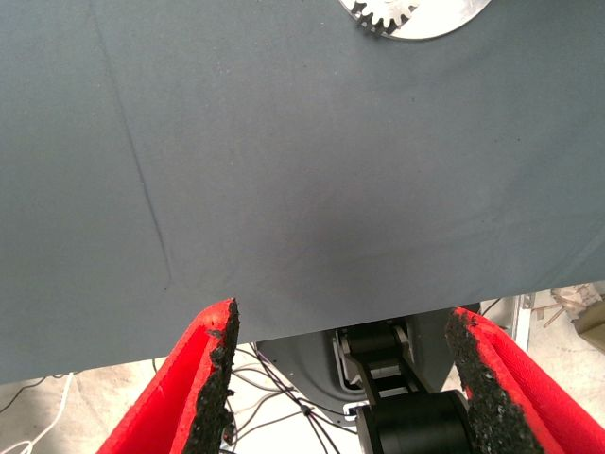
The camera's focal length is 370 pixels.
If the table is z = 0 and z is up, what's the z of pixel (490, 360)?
It's 239 mm up.
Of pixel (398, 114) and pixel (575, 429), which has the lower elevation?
It's pixel (398, 114).
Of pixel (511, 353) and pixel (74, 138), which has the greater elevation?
Pixel (511, 353) is higher.
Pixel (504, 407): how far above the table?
Its height is 246 mm.
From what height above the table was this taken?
It's 301 mm up.
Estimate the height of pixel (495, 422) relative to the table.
It's 245 mm up.
